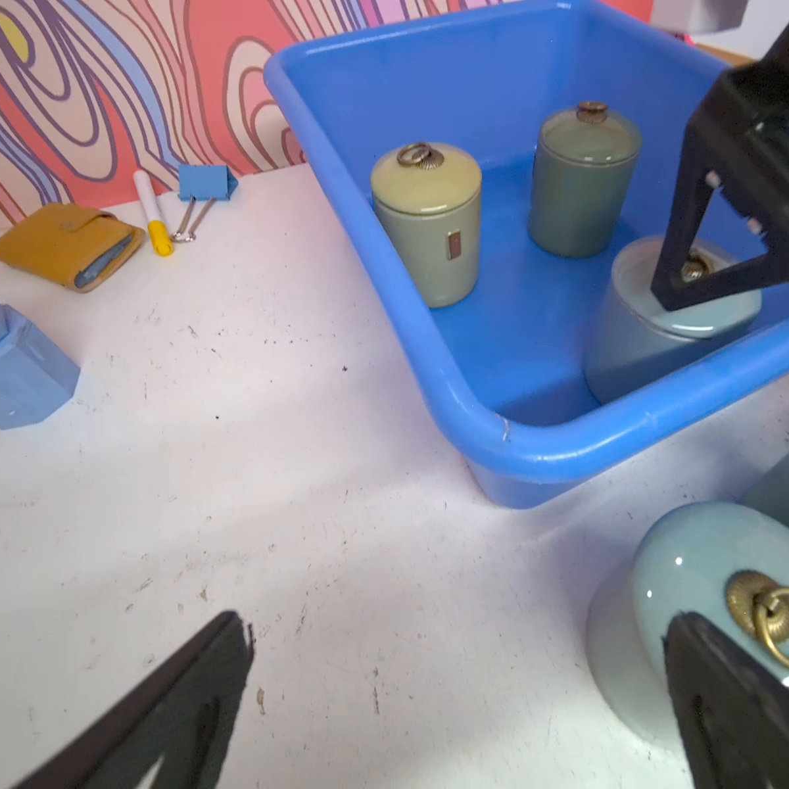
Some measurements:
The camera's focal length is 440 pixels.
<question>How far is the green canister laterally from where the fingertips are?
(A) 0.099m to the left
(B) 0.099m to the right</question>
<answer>B</answer>
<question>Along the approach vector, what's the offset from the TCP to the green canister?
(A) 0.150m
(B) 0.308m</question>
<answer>B</answer>
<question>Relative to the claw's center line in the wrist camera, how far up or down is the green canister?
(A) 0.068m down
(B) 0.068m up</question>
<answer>B</answer>
